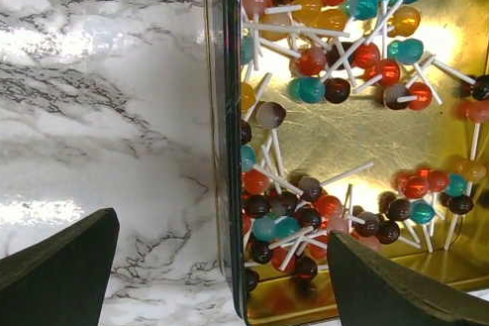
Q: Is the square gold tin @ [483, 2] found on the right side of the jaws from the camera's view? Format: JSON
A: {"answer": true}
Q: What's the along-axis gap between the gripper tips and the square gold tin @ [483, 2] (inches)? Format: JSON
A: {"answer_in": 5.5}
